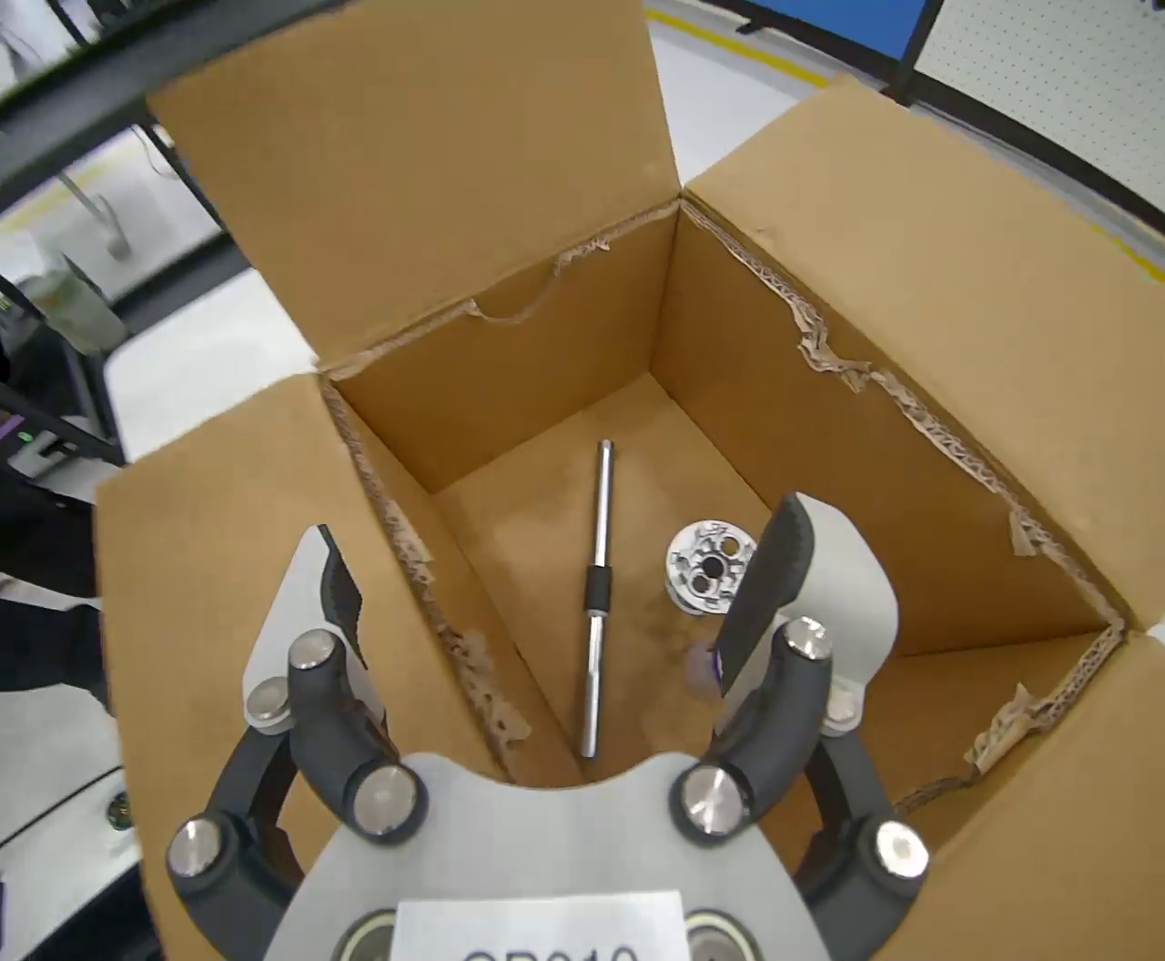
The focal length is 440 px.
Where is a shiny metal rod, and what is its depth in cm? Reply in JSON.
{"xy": [596, 605], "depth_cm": 30.5}
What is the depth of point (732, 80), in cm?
159.3
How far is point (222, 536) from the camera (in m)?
0.19
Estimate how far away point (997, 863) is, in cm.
12.6
